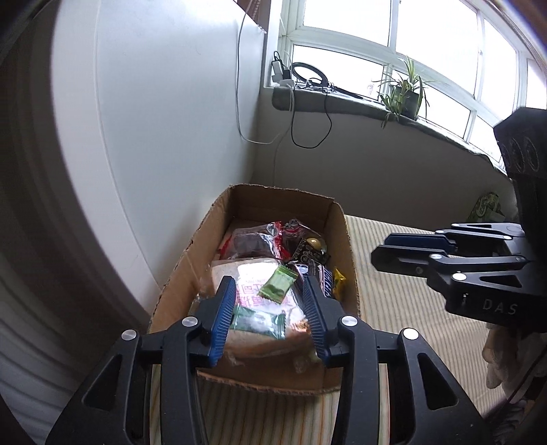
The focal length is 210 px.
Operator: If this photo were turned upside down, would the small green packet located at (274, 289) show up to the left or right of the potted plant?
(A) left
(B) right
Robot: B
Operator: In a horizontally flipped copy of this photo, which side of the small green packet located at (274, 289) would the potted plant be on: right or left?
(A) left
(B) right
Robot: A
